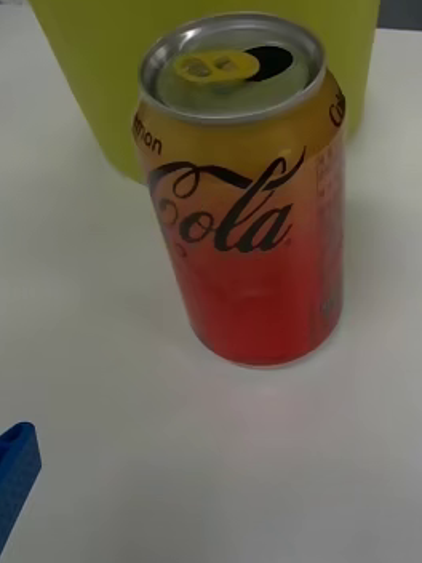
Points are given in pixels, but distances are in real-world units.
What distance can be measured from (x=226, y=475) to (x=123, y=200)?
15.7cm

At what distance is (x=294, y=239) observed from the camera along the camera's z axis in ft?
0.62

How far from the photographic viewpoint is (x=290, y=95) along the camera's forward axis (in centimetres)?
16.6

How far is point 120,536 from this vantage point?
21.4cm

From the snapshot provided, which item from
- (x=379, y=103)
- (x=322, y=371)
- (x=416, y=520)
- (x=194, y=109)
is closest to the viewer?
(x=194, y=109)

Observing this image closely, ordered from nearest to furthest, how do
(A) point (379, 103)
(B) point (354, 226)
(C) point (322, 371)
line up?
(C) point (322, 371) → (B) point (354, 226) → (A) point (379, 103)

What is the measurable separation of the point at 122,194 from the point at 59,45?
0.255 ft

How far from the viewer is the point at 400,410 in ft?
0.75

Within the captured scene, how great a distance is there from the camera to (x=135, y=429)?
240 millimetres

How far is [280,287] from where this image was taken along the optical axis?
206mm

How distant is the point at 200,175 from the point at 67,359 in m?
0.13

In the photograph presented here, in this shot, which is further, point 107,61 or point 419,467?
point 107,61

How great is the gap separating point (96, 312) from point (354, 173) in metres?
0.14

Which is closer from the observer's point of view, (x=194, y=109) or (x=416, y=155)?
(x=194, y=109)

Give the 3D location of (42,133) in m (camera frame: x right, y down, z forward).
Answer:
(-0.097, -0.086, 0.371)

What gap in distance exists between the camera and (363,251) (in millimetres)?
278

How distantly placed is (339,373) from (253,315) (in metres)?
0.05

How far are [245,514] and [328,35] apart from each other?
0.19 metres

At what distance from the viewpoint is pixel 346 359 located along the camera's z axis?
24.5cm

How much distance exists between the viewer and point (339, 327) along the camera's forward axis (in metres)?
0.26

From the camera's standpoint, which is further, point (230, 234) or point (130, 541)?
point (130, 541)

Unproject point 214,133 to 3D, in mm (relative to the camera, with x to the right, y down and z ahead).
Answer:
(1, -39, 163)

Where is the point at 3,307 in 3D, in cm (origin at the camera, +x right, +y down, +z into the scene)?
(-9.1, 1.1, 29.0)
